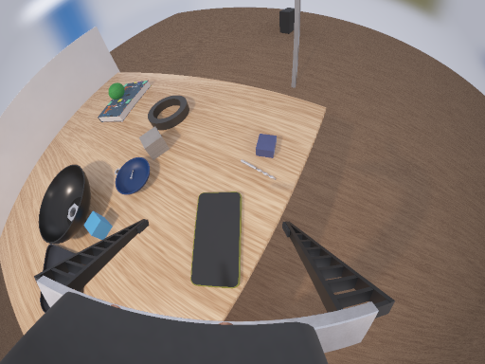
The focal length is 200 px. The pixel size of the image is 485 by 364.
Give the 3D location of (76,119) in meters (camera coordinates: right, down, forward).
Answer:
(-0.672, -0.251, 0.562)

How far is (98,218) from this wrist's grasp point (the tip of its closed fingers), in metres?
0.29

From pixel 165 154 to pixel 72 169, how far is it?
0.841 feet

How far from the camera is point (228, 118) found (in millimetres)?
424

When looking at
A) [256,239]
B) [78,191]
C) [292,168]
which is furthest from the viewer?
[78,191]

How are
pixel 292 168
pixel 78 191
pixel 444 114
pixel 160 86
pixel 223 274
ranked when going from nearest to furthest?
1. pixel 223 274
2. pixel 292 168
3. pixel 78 191
4. pixel 160 86
5. pixel 444 114

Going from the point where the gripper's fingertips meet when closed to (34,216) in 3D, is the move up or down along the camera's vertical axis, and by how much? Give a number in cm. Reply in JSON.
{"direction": "down", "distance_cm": 7.8}

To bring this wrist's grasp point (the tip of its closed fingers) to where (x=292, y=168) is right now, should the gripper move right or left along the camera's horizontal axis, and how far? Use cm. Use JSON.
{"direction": "right", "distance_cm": 11.4}

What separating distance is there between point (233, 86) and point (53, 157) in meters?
0.69

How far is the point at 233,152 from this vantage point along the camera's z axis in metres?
0.38

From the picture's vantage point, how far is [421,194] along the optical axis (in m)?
0.89

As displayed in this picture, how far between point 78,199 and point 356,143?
1410mm

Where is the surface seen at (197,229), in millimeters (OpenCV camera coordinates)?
(-72, 75, 301)

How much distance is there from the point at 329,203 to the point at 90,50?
1362 mm

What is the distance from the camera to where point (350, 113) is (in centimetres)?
125.3

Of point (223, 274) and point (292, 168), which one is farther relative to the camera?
point (292, 168)

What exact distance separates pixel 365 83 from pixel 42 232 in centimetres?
227.1

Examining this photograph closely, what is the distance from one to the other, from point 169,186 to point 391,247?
3.536ft

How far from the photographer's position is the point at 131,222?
32.7 centimetres

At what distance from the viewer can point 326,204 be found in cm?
95.3

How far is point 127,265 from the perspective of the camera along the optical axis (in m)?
0.29

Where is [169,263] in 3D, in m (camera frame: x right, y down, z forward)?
(-0.120, 0.133, 0.284)

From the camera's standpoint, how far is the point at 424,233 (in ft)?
2.53

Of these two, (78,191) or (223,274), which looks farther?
(78,191)

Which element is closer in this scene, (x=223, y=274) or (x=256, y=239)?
(x=223, y=274)

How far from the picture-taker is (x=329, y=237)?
0.87 m

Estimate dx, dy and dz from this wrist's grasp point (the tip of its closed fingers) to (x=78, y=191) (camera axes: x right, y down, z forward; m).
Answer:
(-0.388, -0.010, 0.226)
